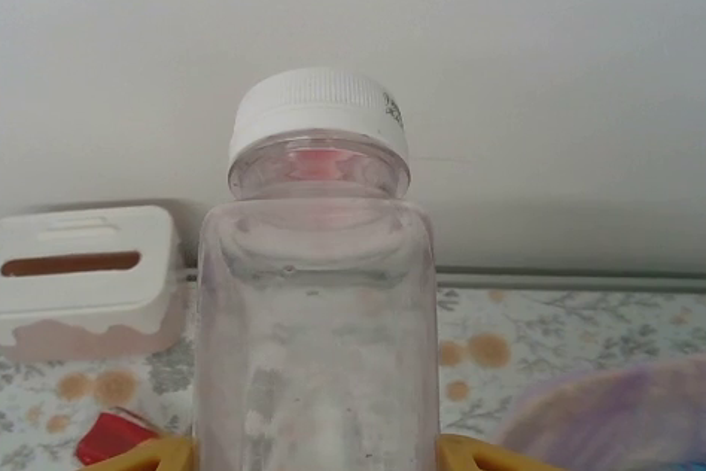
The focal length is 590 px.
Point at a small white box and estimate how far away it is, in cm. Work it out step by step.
Pixel: (70, 283)
Opposite edges: (62, 213), (75, 359)
Span in pixels = sqrt((75 - 62)^2 + (359 - 213)^2) = 147 px
True span ≈ 14.4 cm
Depth = focal length * true span / span in pixels = 590 * 14.4 / 147 = 57.8 cm
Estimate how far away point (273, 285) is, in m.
0.09
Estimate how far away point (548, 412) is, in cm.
22.1
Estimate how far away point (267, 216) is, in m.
0.10
